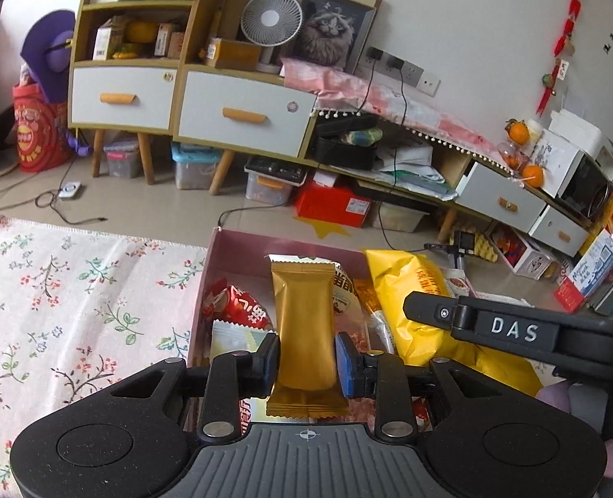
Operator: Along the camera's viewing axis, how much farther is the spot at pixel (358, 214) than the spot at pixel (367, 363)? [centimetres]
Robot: 91.6
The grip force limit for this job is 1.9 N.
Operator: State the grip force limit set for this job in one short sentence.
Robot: The grip force limit is 1.9 N.
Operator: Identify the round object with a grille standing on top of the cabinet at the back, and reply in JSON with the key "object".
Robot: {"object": "fan"}
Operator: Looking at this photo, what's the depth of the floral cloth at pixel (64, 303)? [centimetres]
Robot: 18.2
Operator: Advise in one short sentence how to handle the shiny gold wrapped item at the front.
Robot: Grip it gently by the sides so the wrapper and its contents aren't crushed.
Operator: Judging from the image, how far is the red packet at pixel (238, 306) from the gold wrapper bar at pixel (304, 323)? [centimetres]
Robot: 5.9
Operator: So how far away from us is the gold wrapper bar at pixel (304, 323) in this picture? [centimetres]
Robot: 15.1
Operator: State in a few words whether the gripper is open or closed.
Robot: Closed on a wrapped item
